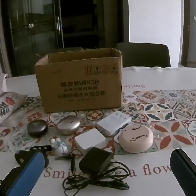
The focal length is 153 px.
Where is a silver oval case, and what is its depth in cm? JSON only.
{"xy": [68, 125], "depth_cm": 34.7}
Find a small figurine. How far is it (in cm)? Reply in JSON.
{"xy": [61, 147], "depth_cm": 28.6}
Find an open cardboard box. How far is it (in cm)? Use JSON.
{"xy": [79, 87], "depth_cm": 39.5}
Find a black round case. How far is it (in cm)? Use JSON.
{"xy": [37, 128], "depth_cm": 34.1}
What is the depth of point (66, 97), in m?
0.410
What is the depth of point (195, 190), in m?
0.066
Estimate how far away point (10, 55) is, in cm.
159.0
